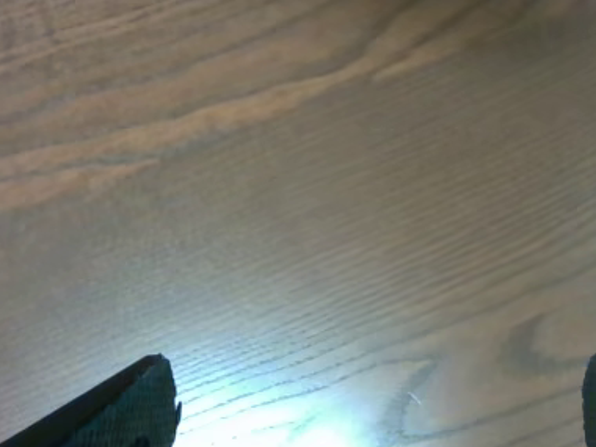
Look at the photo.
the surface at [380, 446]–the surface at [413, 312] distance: 8.8 centimeters
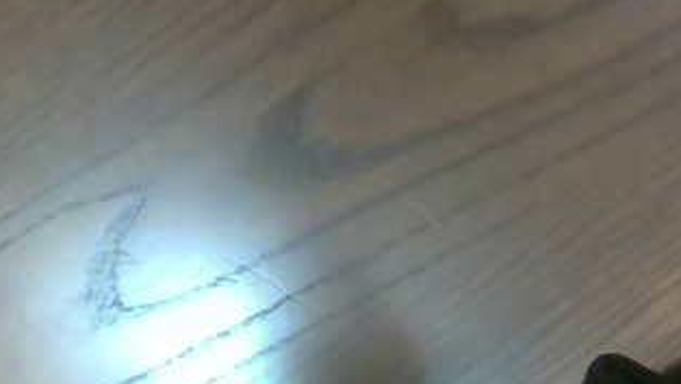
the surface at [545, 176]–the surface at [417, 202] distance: 5.2 centimeters
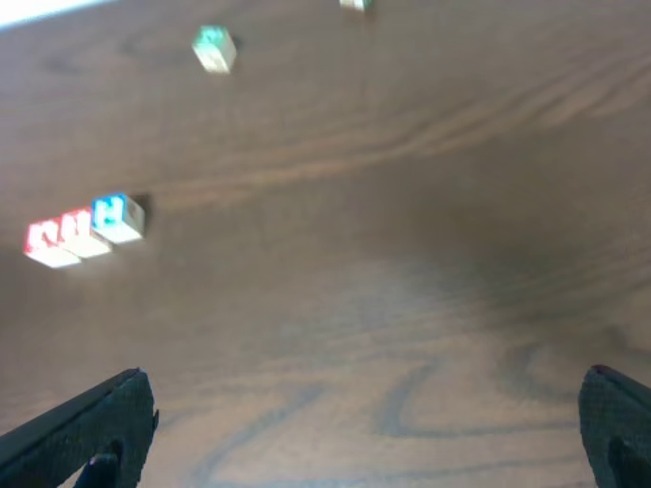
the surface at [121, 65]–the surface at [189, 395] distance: 38.8 centimeters
